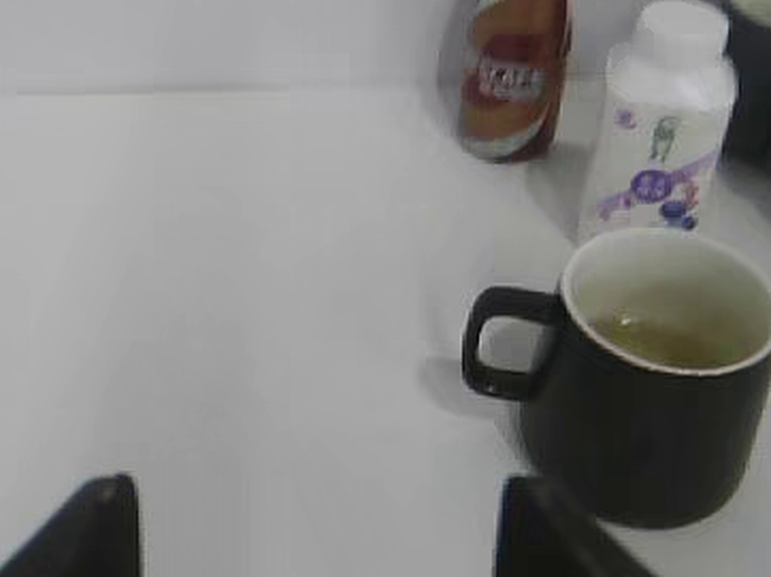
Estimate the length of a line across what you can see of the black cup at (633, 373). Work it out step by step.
Physical size ≈ 11.2 cm
Opposite edges: (468, 326), (762, 410)
Apparent size = √((762 - 468)² + (410 - 326)²) = 306 px
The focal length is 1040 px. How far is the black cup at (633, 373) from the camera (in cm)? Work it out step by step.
Distance from the camera = focal length × physical size / apparent size = 1040 × 11.2 / 306 = 38.1 cm
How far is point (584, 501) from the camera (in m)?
0.419
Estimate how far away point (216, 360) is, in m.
0.489
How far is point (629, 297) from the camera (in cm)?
44.1
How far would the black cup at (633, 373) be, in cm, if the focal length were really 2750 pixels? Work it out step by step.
Distance from the camera = focal length × physical size / apparent size = 2750 × 11.2 / 306 = 100.7 cm
